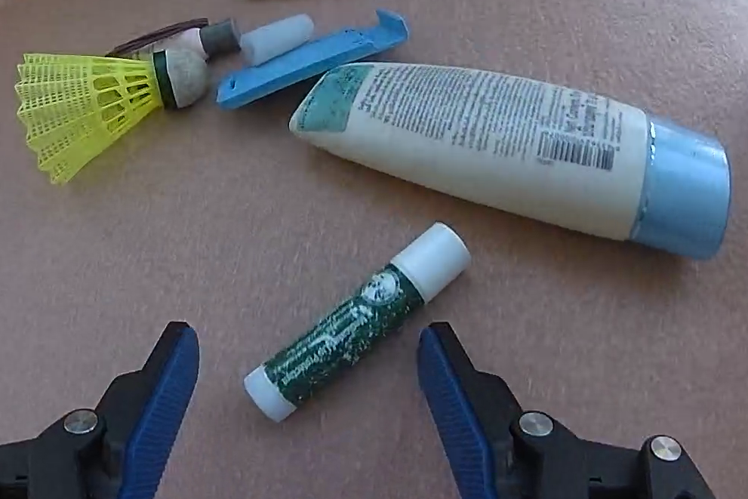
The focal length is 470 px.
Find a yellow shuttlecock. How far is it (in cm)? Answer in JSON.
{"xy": [93, 115], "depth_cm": 17.3}
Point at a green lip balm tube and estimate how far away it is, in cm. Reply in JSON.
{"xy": [354, 322], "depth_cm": 11.8}
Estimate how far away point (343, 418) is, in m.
0.12
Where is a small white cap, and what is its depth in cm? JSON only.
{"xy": [278, 37], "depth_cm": 18.6}
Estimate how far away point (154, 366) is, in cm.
9.6
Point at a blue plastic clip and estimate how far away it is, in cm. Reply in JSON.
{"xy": [312, 58], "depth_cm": 17.2}
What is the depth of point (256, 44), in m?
0.18
